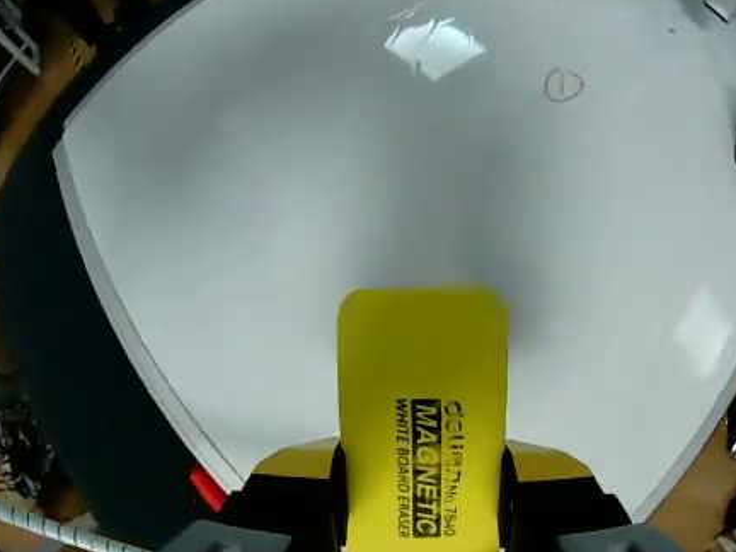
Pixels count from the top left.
Q: Kindly provide the distance between the yellow eraser at pixel (421, 418) and point (474, 103).
A: 19.6 centimetres
Q: Of point (188, 51) and the yellow eraser at pixel (421, 418), which has the smaller depth?
A: the yellow eraser at pixel (421, 418)
Q: what is distance of point (546, 40) to the camera
A: 21.2 centimetres
Q: Between point (239, 220) and point (546, 40), how far is it?
A: 26.1 centimetres
Q: Now find how far point (217, 428) is from point (610, 295).
A: 25.2 centimetres
Q: Measure the straight-line distance from point (188, 51) to point (314, 288).
A: 24.2 centimetres
Q: So how far away from us is point (239, 220) in this picture?
A: 20.7 centimetres
